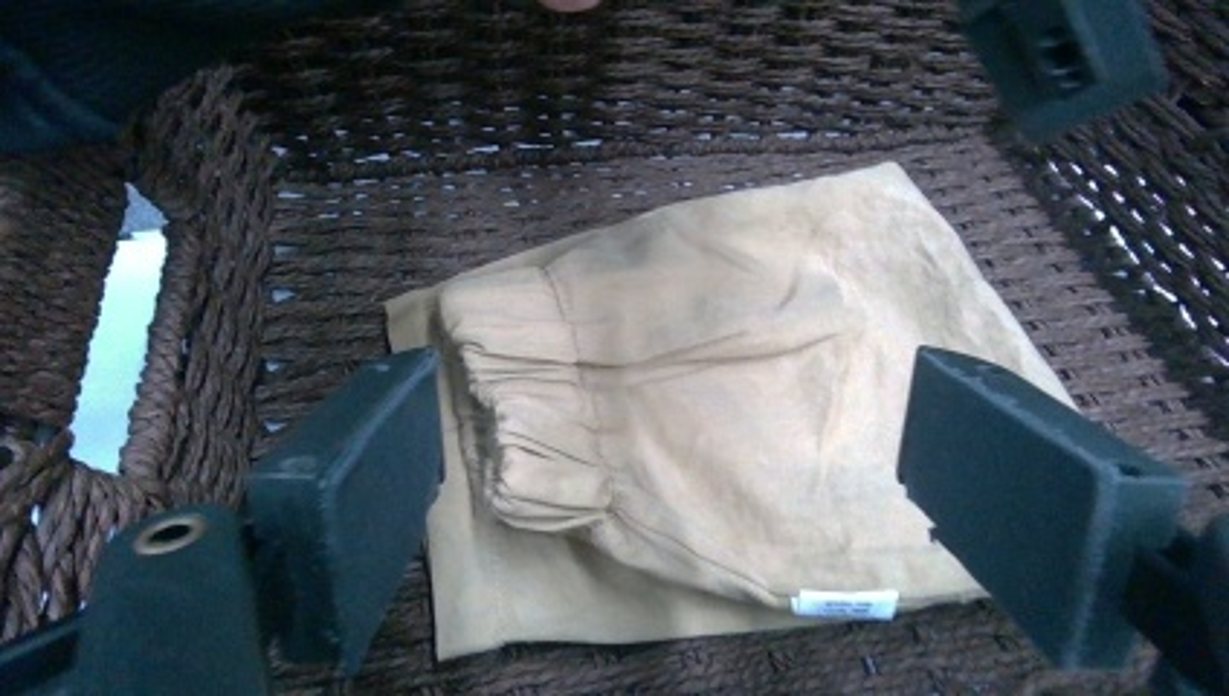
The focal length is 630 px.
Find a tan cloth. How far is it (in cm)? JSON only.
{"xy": [685, 346], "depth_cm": 21.7}
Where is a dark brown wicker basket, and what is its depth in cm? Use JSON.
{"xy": [442, 131], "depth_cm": 27.8}
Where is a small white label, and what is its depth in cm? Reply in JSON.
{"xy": [824, 604], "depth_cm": 16.7}
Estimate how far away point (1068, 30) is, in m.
0.099
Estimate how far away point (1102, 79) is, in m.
0.099
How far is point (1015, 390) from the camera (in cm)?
8.0
